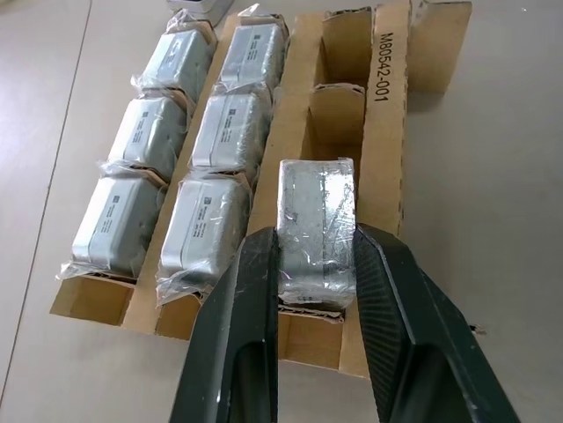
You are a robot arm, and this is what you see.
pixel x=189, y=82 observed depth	18.2 centimetres
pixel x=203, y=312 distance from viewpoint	6.8 centimetres
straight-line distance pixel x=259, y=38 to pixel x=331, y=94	5.0 centimetres
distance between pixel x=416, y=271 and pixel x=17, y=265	21.5 centimetres
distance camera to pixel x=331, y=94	15.6 centimetres
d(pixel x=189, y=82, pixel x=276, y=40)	5.0 centimetres
